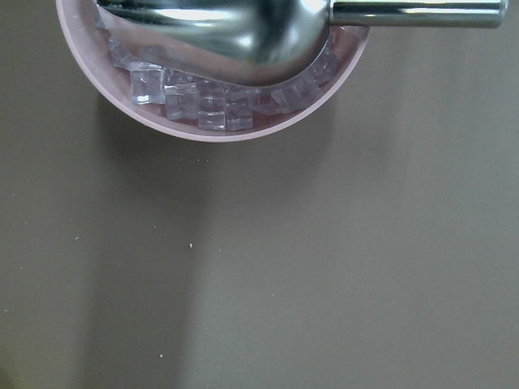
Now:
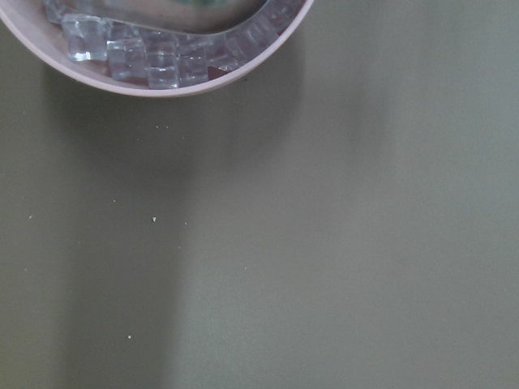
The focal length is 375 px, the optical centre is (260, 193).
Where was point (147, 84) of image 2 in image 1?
[196, 124]
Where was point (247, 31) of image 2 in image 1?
[293, 84]
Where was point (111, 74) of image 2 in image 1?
[165, 115]
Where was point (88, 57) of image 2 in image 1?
[147, 99]
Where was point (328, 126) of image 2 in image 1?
[355, 165]
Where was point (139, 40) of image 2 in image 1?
[193, 85]
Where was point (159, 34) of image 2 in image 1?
[211, 82]
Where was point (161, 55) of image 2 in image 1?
[212, 99]
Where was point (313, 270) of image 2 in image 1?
[336, 299]
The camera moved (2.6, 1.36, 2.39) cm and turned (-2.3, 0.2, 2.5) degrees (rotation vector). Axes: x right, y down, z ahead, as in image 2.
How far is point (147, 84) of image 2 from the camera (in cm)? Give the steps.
Same point in image 1: (196, 124)
Lens distortion: small
With the camera's turn undone = (196, 124) rotated by (2.3, -0.2, -2.5) degrees = (191, 111)
Disparity in x = 191 − 147 = 44 px
Pixels from centre = 191 − 260 = -69 px
Depth = (focal length × move right − pixels from centre × move ahead) / disparity = (375 × 2.6 − (-69) × 2.39) / 44 = (975 − (-164.91)) / 44 = 1139.91 / 44 = 25.9 cm
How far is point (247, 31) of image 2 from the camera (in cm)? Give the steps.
Same point in image 1: (293, 84)
Lens distortion: small
With the camera's turn undone = (293, 84) rotated by (2.3, -0.2, -2.5) degrees = (287, 66)
Disparity in x = 287 − 247 = 40 px
Pixels from centre = 287 − 260 = 27 px
Depth = (focal length × move right − pixels from centre × move ahead) / disparity = (375 × 2.6 − 27 × 2.39) / 40 = (975 − 64.53) / 40 = 910.47 / 40 = 22.8 cm
